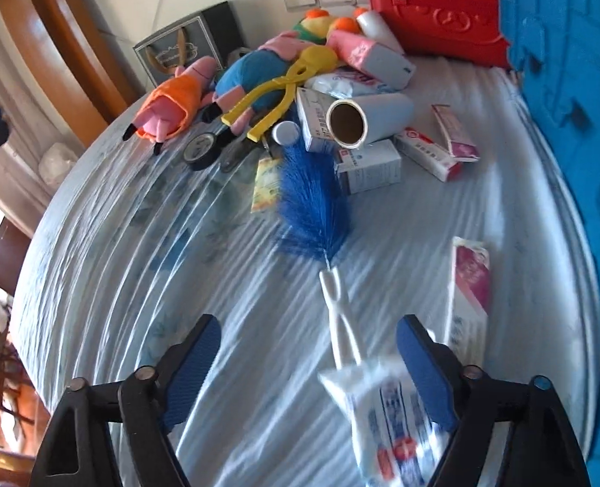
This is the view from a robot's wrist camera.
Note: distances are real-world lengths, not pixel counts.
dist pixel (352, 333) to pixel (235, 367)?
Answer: My estimate is 0.089m.
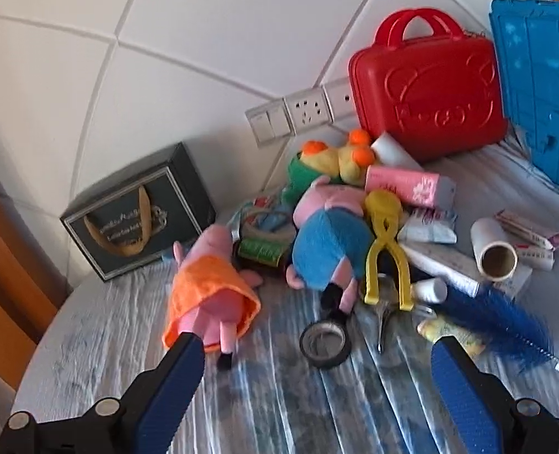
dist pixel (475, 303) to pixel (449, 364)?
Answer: My estimate is 0.264m.
